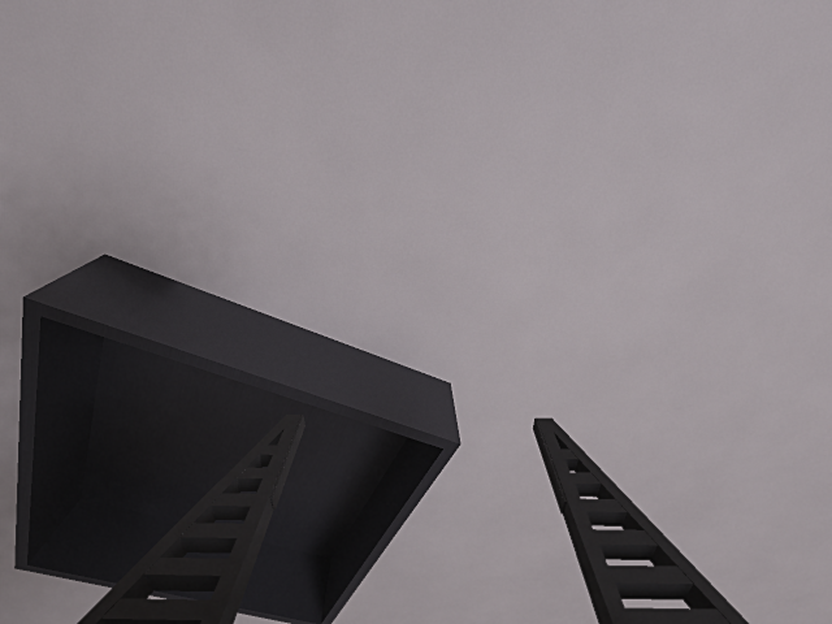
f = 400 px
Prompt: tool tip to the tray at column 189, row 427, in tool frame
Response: 0.12m left; 0.07m down; 0.07m forward

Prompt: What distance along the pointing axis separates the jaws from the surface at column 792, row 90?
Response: 0.08m

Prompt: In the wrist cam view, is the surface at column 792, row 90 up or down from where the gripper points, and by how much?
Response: 0.09m up

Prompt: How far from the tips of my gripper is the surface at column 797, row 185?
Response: 0.18m

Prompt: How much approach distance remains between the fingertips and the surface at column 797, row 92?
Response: 0.08m

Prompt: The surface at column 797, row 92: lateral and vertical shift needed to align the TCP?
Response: 0.14m right; 0.09m up

